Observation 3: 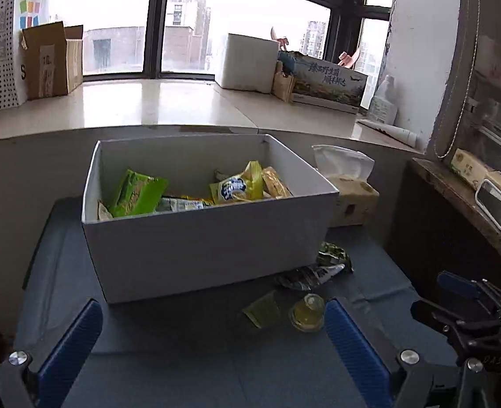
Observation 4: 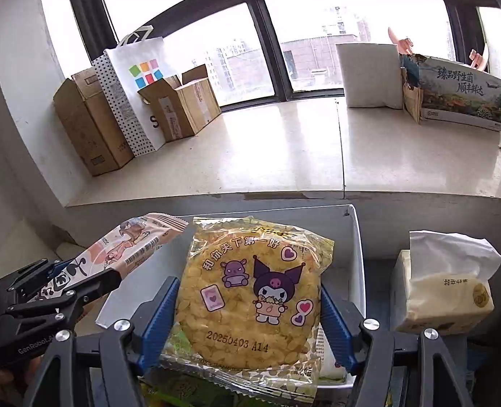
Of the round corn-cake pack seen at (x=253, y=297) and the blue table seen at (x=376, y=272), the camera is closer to the round corn-cake pack.
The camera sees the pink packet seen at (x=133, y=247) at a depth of 18.5 cm.
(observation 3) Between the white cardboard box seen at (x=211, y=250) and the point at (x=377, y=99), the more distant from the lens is the point at (x=377, y=99).
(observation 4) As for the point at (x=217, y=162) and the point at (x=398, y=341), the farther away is the point at (x=217, y=162).
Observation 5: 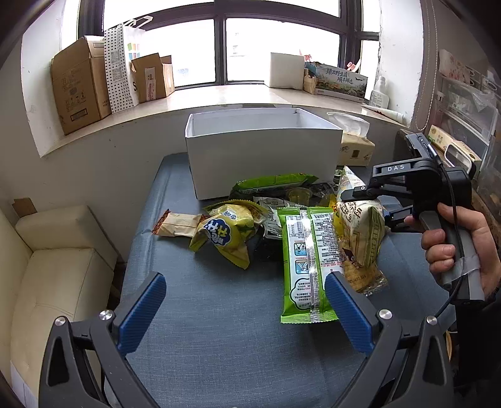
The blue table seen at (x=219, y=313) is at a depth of 21.2 cm.
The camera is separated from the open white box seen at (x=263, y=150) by 30.5 cm.
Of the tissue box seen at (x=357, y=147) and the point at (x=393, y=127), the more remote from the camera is the point at (x=393, y=127).
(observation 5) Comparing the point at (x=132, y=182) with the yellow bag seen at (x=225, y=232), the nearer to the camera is the yellow bag seen at (x=225, y=232).
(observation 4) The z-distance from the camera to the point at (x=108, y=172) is 69.9 cm.
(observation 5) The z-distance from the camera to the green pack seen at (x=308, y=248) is 21.1 cm.
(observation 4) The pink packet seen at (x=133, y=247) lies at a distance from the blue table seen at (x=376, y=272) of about 32.9 cm.
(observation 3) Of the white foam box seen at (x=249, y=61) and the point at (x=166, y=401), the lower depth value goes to the point at (x=166, y=401).
